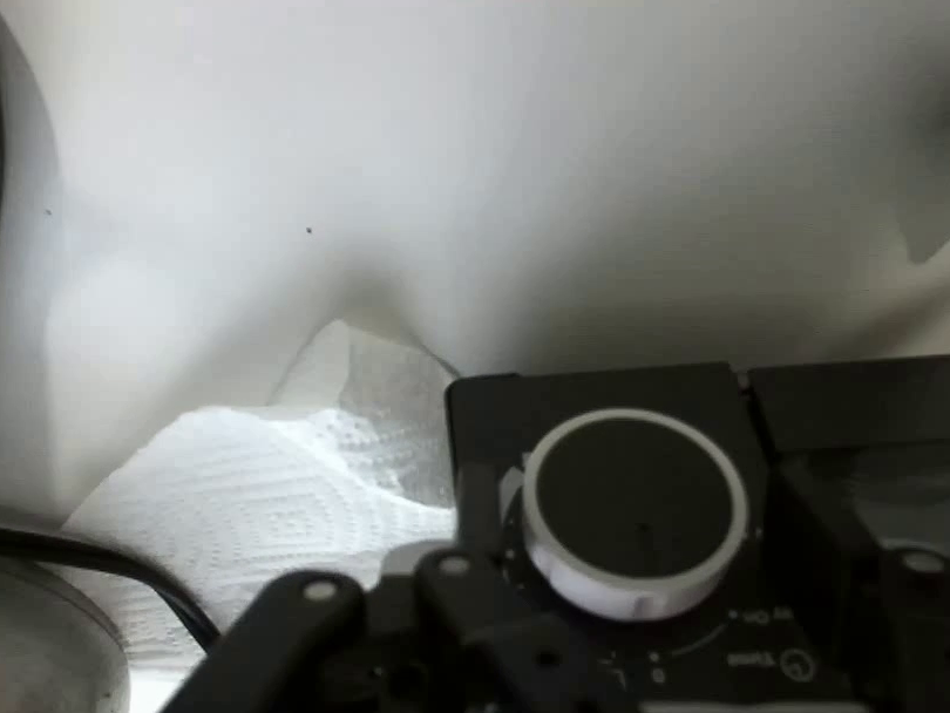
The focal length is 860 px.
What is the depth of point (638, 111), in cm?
18.6
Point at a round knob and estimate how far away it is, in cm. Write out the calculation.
Position in the image: (633, 490)
Edge pixels: (523, 514), (747, 514)
Apparent span = 747 - 523 = 224 px
Actual span ~ 4.1 cm
Depth = focal length * actual span / apparent span = 860 * 4.1 / 224 = 15.7 cm
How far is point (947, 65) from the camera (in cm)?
18.5
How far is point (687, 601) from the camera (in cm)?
15.1
